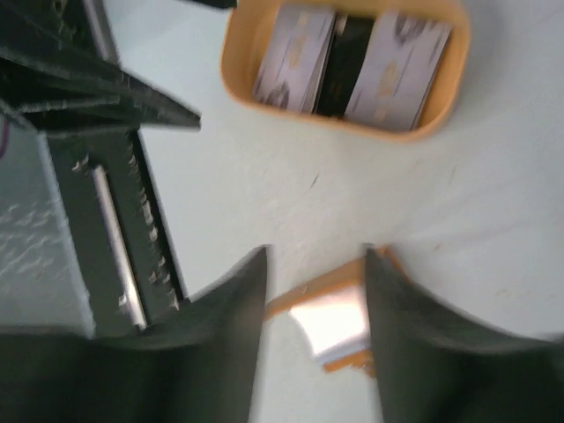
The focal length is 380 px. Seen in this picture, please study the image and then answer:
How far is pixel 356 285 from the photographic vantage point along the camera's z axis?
1.018 feet

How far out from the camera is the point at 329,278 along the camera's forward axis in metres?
0.33

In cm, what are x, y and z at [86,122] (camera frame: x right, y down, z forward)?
(-9.8, -4.5, 20.1)

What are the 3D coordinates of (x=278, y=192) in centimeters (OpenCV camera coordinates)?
(-0.3, -1.7, 34.8)

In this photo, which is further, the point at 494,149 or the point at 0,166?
the point at 0,166

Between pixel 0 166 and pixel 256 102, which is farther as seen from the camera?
pixel 0 166

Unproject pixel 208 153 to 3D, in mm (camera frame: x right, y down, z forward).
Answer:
(-71, -56, 380)

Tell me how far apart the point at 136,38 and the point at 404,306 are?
0.43 metres

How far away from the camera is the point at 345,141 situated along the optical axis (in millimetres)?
320

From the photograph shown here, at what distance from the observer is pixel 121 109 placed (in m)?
0.19

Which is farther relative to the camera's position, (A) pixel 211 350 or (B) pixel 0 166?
(B) pixel 0 166

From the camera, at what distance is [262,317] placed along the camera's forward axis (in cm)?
11.4

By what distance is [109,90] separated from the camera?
0.570 ft

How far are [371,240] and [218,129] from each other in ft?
0.59

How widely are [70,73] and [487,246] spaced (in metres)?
0.28

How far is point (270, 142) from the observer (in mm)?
350

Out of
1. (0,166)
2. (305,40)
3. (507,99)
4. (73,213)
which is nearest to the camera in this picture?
(507,99)

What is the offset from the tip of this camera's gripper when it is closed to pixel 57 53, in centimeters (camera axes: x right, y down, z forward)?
(-9.9, -7.8, 0.5)

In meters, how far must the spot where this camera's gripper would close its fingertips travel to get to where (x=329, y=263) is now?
0.18

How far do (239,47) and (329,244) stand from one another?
18.8 centimetres

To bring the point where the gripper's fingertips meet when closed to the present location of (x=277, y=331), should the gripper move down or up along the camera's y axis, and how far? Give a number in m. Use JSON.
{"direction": "down", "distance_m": 0.094}

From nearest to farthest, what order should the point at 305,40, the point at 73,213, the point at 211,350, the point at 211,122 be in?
the point at 211,350
the point at 305,40
the point at 211,122
the point at 73,213

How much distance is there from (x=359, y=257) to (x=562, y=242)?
0.15 m

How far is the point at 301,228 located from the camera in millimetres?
339

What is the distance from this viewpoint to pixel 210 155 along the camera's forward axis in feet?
1.24

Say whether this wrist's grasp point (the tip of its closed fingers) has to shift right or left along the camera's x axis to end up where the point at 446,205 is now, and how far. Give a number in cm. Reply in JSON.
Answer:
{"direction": "right", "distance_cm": 11.5}

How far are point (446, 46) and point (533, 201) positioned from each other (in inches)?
5.21
